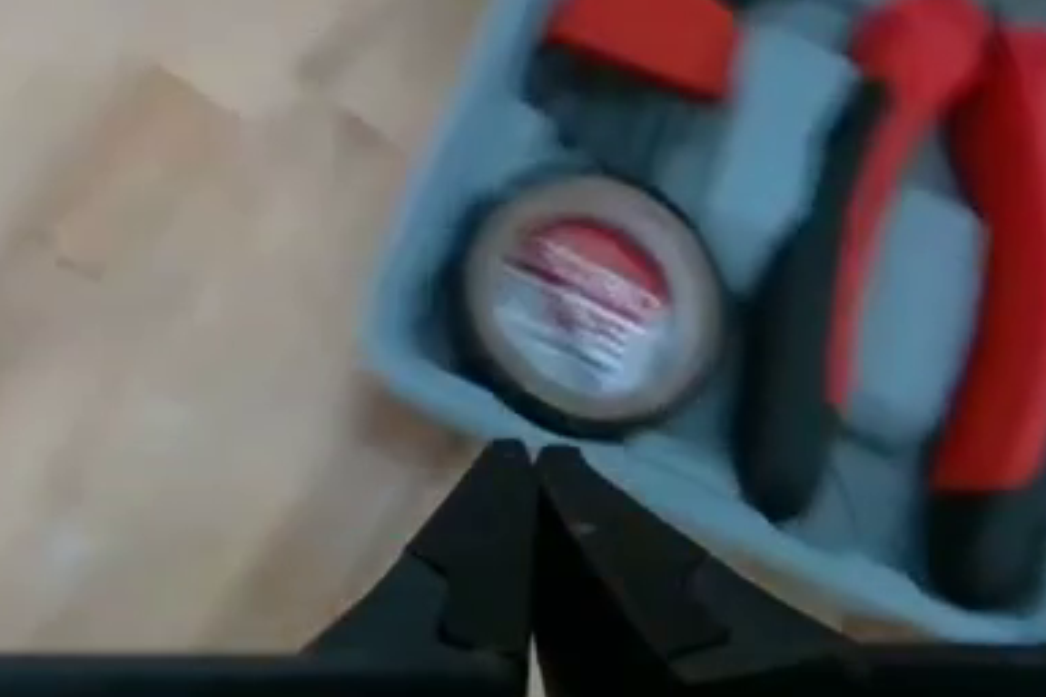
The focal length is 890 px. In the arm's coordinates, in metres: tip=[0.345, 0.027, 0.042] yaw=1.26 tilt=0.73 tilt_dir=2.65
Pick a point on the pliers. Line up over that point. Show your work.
Pliers: at (968, 63)
Going straight down, the gripper lands at: (482, 535)
Error right in the image ≈ 0.090 m
Error up in the image ≈ 0.086 m
Image right, in the arm's axes = (cos(yaw), sin(yaw)) = (cos(1.26), sin(1.26)) = (0.306, 0.952)
Image up, in the arm's axes = (-sin(yaw), cos(yaw)) = (-0.952, 0.306)
Move = error right × image right + error up × image up = 0.090 × (0.306, 0.952) + 0.086 × (-0.952, 0.306) = (-0.054, 0.112) m
New position = tip + move = (0.345, 0.027) + (-0.054, 0.112) = (0.291, 0.139) m
Distance to move = √((-0.054)² + 0.112²) = 0.124 m
Lined up before moving (within 0.02 m)? 0.124 ≥ 0.02, so no
